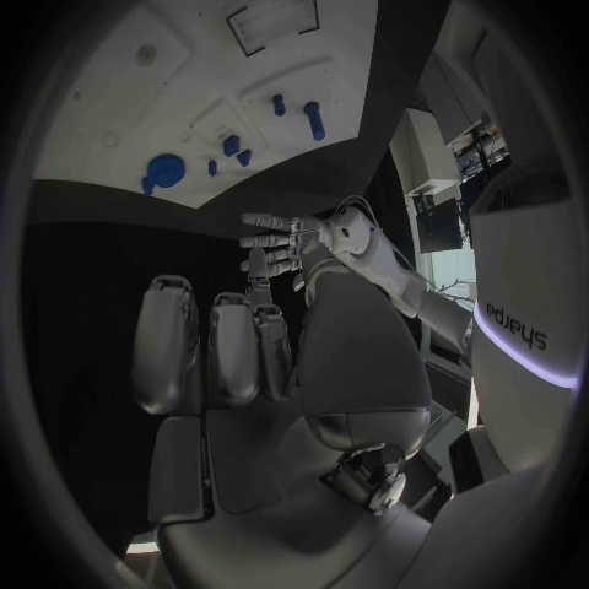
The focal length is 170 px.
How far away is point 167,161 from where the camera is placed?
0.167 meters

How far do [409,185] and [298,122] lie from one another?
1618mm

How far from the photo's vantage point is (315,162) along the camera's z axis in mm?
319

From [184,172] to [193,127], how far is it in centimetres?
8.0

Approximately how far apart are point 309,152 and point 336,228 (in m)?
0.140

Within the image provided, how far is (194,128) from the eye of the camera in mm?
145

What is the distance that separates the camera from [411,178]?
1.133 metres

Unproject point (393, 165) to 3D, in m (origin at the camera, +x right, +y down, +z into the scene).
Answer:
(0.891, -0.900, 1.112)

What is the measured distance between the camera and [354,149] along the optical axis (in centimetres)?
28.6

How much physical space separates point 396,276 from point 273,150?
1.426 ft

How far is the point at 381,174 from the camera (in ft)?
3.726

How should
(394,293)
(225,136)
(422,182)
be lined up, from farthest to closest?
(422,182)
(394,293)
(225,136)

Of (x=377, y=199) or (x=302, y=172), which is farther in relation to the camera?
(x=377, y=199)

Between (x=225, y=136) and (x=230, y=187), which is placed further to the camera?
(x=230, y=187)

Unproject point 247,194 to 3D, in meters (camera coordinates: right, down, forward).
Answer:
(-0.109, -0.198, 0.375)

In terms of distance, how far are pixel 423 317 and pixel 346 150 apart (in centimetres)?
44.8

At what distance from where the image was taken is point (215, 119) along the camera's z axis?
0.484ft

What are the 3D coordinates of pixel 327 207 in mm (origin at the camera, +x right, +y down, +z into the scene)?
(149, -285, 641)

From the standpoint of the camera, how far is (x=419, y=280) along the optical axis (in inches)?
17.27

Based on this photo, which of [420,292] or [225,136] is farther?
[420,292]

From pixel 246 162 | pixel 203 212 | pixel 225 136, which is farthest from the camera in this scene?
pixel 203 212

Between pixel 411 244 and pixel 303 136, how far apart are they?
148.8cm

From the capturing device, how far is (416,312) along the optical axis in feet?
1.434
